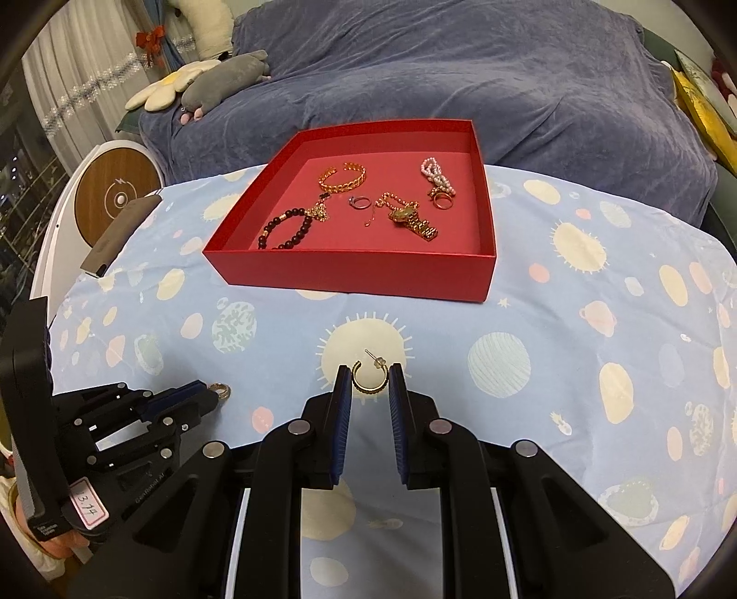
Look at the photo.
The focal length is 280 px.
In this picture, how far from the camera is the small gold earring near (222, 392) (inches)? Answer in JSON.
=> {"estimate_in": 7.5}
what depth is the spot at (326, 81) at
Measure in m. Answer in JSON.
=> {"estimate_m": 0.729}
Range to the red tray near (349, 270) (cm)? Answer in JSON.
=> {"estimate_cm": 20.1}
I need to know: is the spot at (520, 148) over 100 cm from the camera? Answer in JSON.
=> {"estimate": false}
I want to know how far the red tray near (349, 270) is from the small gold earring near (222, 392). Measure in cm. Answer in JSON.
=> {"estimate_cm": 13.7}
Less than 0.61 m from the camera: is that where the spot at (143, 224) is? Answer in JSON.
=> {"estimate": true}
